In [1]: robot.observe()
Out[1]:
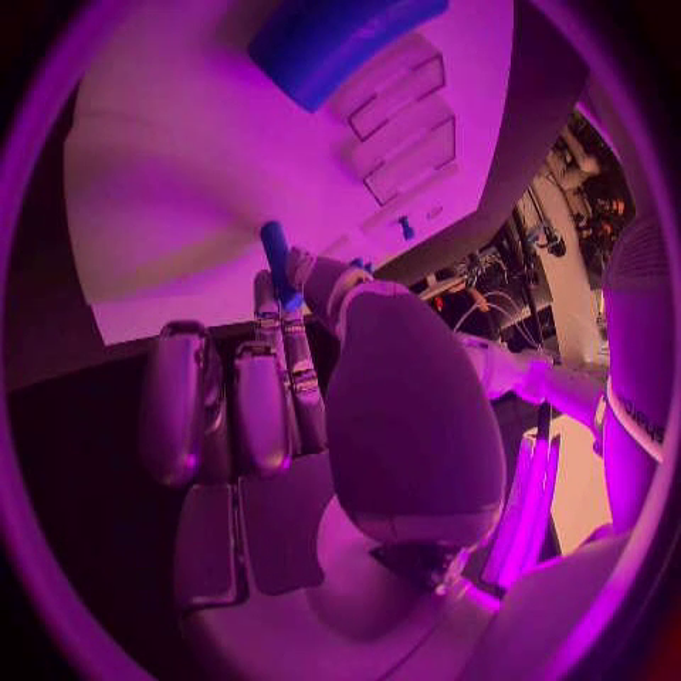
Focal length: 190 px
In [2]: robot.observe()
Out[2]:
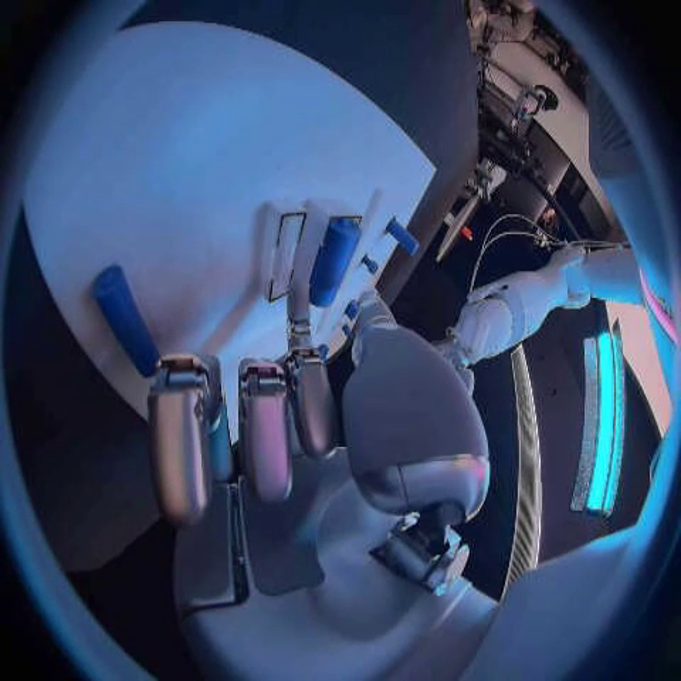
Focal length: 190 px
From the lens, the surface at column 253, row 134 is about 0.063 metres away.
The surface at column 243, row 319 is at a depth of 0.140 metres.
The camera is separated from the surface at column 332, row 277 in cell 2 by 0.145 metres.
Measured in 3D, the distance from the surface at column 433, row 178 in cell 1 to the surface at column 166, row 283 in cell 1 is 0.256 metres.
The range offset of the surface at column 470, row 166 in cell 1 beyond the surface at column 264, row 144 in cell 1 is 0.064 metres.
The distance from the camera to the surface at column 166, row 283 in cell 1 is 0.124 metres.
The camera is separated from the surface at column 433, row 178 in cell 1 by 0.146 metres.
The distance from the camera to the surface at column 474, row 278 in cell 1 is 1.201 metres.
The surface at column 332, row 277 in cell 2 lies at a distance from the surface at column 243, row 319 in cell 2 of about 0.075 metres.
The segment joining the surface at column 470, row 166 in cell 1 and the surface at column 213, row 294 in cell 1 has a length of 0.300 metres.
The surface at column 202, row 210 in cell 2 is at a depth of 0.068 metres.
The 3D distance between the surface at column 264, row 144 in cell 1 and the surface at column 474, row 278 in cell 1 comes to 1.587 metres.
